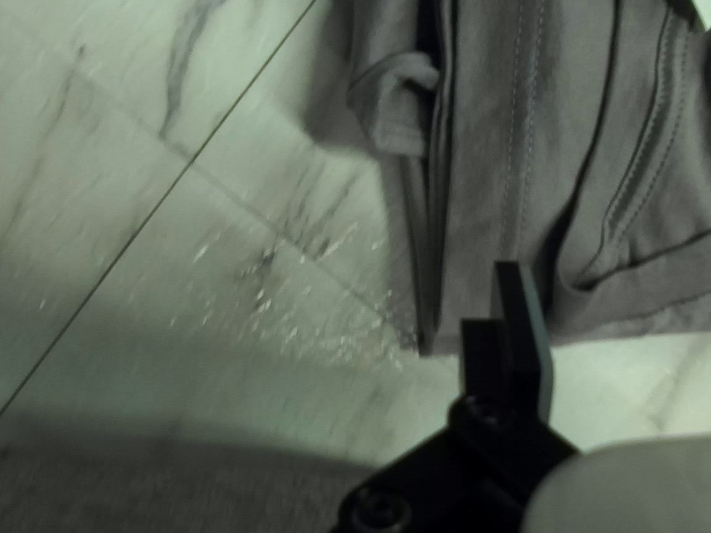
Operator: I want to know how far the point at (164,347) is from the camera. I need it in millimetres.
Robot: 260 millimetres, roughly.
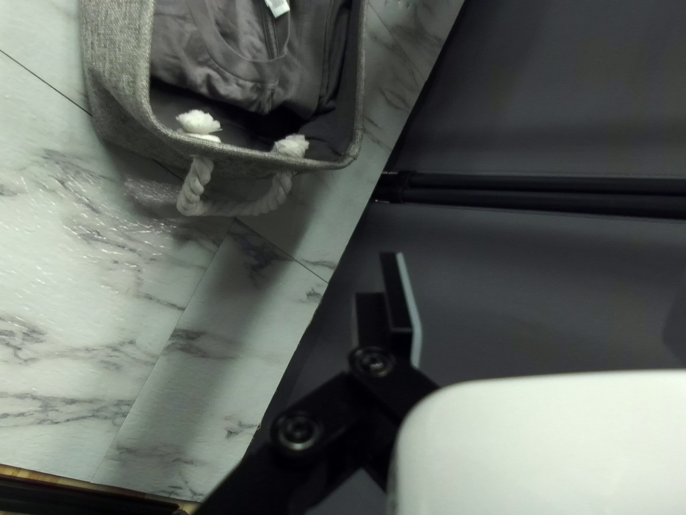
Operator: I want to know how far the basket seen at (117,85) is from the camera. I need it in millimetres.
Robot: 334 millimetres, roughly.
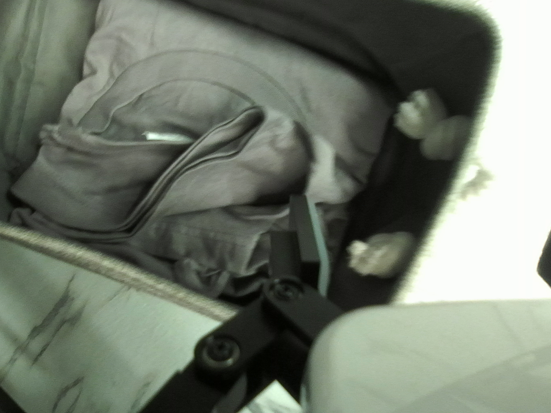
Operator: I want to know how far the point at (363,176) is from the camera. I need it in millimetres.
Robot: 301 millimetres, roughly.
